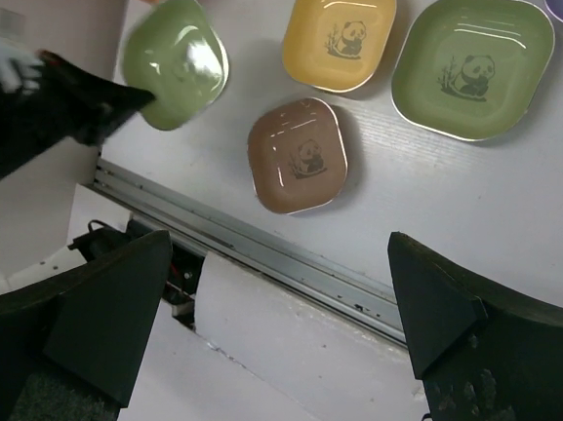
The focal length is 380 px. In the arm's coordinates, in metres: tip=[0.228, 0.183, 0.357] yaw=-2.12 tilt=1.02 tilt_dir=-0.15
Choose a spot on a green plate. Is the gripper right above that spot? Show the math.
Green plate: pixel (477, 52)
Where the gripper would land: (450, 215)
Offset right in the picture ≈ 0.033 m
Offset up in the picture ≈ 0.181 m
Picture right, in the arm's axes = (cos(yaw), sin(yaw)) = (cos(-2.12), sin(-2.12)) = (-0.522, -0.853)
Picture up, in the arm's axes = (-sin(yaw), cos(yaw)) = (0.853, -0.522)
Move = offset right * picture right + offset up * picture up = 0.033 * (-0.522, -0.853) + 0.181 * (0.853, -0.522) = (0.137, -0.123) m
New position = tip + move = (0.228, 0.183) + (0.137, -0.123) = (0.365, 0.060) m
Length of the move = sqrt(0.137^2 + (-0.123)^2) = 0.184 m
Lined up (within 0.02 m)? 0.184 >= 0.02, so no
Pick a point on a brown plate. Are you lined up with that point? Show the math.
Brown plate: pixel (296, 150)
Where the gripper would land: (450, 215)
Offset right in the picture ≈ -0.200 m
Offset up in the picture ≈ 0.087 m
Picture right, in the arm's axes = (cos(yaw), sin(yaw)) = (cos(-2.12), sin(-2.12)) = (-0.522, -0.853)
Picture up, in the arm's axes = (-sin(yaw), cos(yaw)) = (0.853, -0.522)
Move = offset right * picture right + offset up * picture up = -0.200 * (-0.522, -0.853) + 0.087 * (0.853, -0.522) = (0.179, 0.125) m
New position = tip + move = (0.228, 0.183) + (0.179, 0.125) = (0.407, 0.308) m
Length of the move = sqrt(0.179^2 + 0.125^2) = 0.218 m
Lined up (within 0.02 m)? 0.218 >= 0.02, so no
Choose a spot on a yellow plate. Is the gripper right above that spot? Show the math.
Yellow plate: pixel (345, 9)
Where the gripper would land: (450, 215)
Offset right in the picture ≈ -0.121 m
Offset up in the picture ≈ 0.266 m
Picture right, in the arm's axes = (cos(yaw), sin(yaw)) = (cos(-2.12), sin(-2.12)) = (-0.522, -0.853)
Picture up, in the arm's axes = (-sin(yaw), cos(yaw)) = (0.853, -0.522)
Move = offset right * picture right + offset up * picture up = -0.121 * (-0.522, -0.853) + 0.266 * (0.853, -0.522) = (0.290, -0.036) m
New position = tip + move = (0.228, 0.183) + (0.290, -0.036) = (0.518, 0.147) m
Length of the move = sqrt(0.290^2 + (-0.036)^2) = 0.292 m
Lined up (within 0.02 m)? 0.292 >= 0.02, so no
